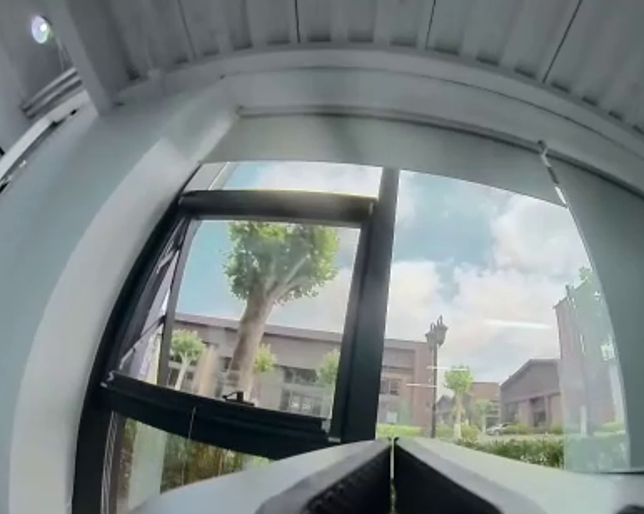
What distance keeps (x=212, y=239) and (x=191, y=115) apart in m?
0.611

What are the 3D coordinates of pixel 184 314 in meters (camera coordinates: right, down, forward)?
(-0.527, 0.195, 0.925)

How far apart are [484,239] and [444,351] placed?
18.62 inches

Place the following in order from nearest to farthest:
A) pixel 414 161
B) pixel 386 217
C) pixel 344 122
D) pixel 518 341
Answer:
pixel 518 341, pixel 386 217, pixel 414 161, pixel 344 122

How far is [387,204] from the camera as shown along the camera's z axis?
936 millimetres

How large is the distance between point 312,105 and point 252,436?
1506mm

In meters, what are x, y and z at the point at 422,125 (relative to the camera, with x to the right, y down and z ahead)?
(0.482, -0.701, 1.212)

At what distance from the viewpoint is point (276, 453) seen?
1.737ft

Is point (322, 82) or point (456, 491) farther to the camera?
point (322, 82)

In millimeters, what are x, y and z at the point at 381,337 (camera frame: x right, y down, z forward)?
(154, 216, 637)

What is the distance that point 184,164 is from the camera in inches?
45.40

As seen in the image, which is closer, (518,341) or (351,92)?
(518,341)

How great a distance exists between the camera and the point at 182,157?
3.733 ft

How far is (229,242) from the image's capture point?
106.7 centimetres

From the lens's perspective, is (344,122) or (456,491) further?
(344,122)

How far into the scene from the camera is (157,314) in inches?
38.75

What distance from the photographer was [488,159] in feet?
3.341

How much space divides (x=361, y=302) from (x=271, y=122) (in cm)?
114.1

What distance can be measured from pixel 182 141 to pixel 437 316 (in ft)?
4.246

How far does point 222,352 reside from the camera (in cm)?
80.5

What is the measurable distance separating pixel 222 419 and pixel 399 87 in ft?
5.135

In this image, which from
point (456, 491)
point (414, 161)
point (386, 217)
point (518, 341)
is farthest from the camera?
point (414, 161)

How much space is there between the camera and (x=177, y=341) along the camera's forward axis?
86.9 centimetres
